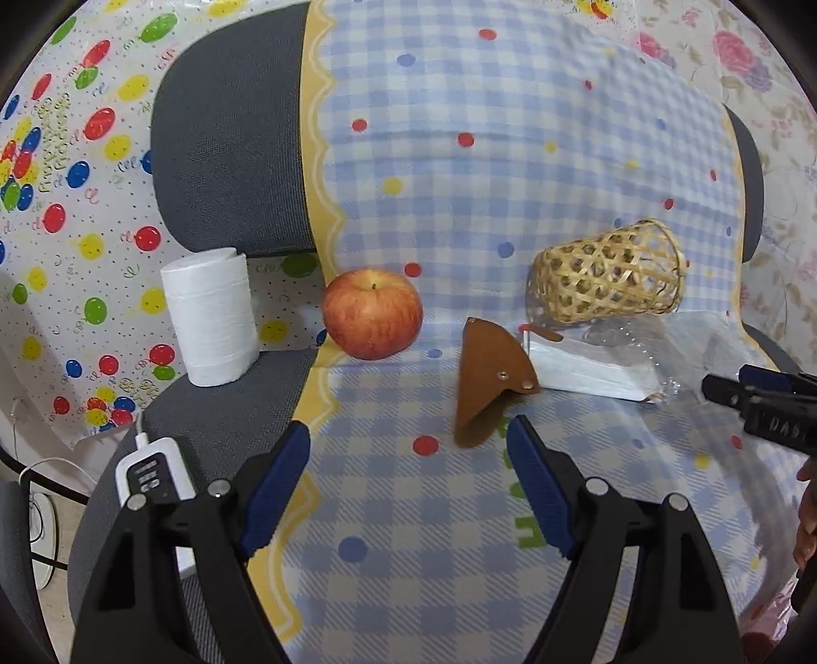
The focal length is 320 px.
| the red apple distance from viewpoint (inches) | 9.2 |
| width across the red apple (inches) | 3.1 |
